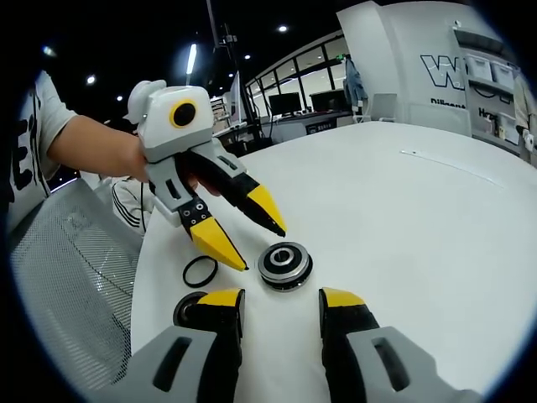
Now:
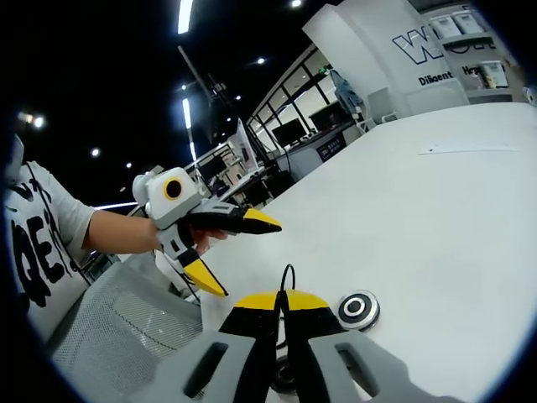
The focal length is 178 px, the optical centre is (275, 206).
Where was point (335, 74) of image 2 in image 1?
[350, 64]
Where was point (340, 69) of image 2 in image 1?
[357, 61]
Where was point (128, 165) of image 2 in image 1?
[119, 98]
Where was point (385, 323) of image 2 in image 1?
[314, 288]
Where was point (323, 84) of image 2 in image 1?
[335, 70]
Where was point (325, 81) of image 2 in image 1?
[338, 68]
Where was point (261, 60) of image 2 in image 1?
[283, 28]
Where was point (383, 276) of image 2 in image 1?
[324, 240]
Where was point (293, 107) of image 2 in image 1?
[297, 82]
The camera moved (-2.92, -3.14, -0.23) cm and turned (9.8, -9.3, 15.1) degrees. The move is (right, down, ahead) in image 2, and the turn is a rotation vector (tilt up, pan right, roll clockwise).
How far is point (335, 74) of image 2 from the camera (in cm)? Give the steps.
Match in image 1: (350, 64)
Lens distortion: too large to triangulate
Estimated depth ≈ 186.0 cm
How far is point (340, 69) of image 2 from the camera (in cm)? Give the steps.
Match in image 1: (357, 61)
Lens distortion: too large to triangulate
Estimated depth ≈ 186.4 cm
